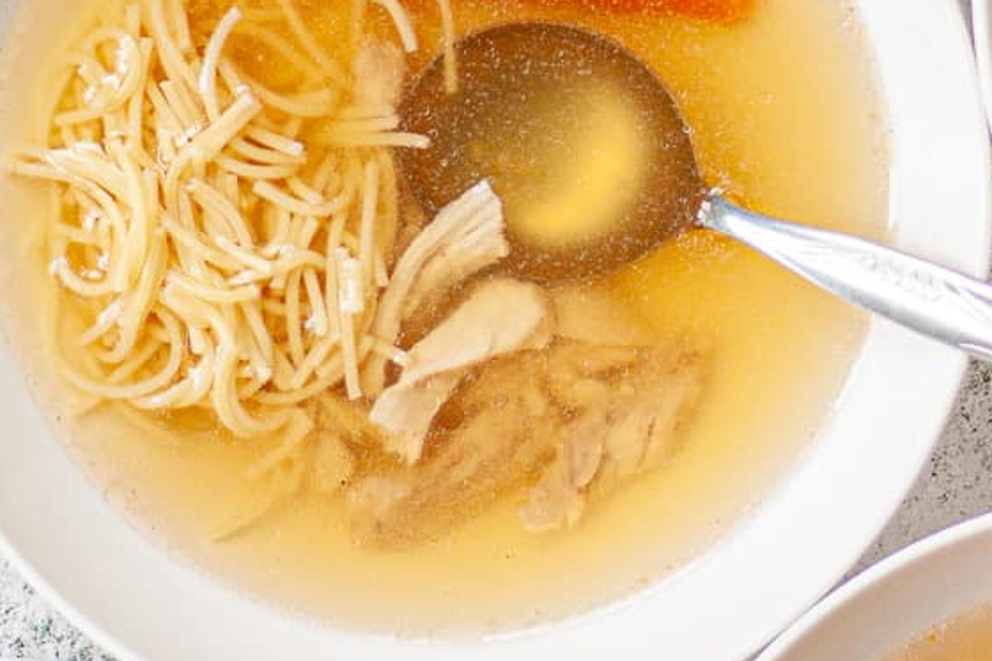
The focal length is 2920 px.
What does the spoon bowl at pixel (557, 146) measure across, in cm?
4.9 cm
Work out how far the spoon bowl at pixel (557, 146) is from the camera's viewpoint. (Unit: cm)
58.0 cm
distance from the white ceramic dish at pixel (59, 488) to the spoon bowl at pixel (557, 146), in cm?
11.8 cm
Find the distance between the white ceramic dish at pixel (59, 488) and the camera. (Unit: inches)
22.5 in
